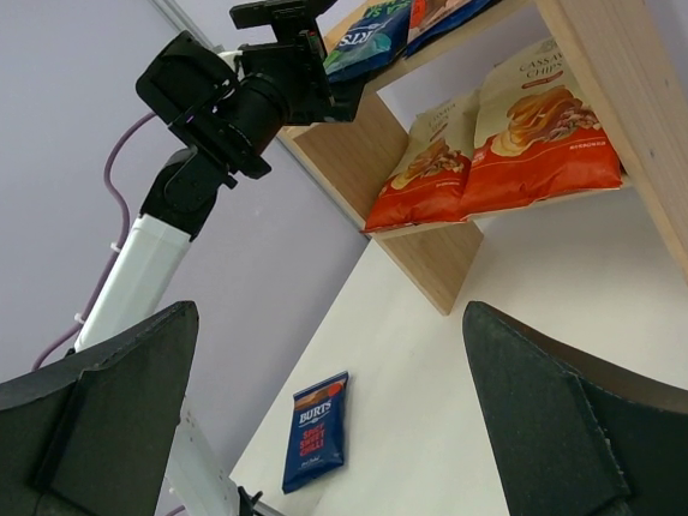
1. distance from camera to the surface at <533, 150>? I need it in centimeters. Leave out the unit.
52.3
2. In the actual world, the surface at <410, 341> is how far from the surface at <515, 3>? I need it in centimeters. Leave out the unit.
59.5
3. How far would I have to move to get from the surface at <231, 253> to the surface at <533, 150> in a straight line? I need it in centimeters. Leave out the unit.
70.6
4. The surface at <515, 3> — depth? I need it in centimeters. Leave out the unit.
39.2
5. The surface at <333, 469> is further than the surface at <159, 329> by how much? I need it in centimeters. Leave out the unit.
64.0
6. Give the depth of the surface at <617, 425> relative to the camera. I need it in centimeters. Leave out the unit.
7.1
7. How much distance lies between the surface at <617, 425> and the surface at <159, 329>, point to point? I need it in centimeters. Leave out the unit.
10.0
8. Checking: how far is the surface at <231, 253> from my camera right now? I need it in centimeters. Leave out the unit.
104.5
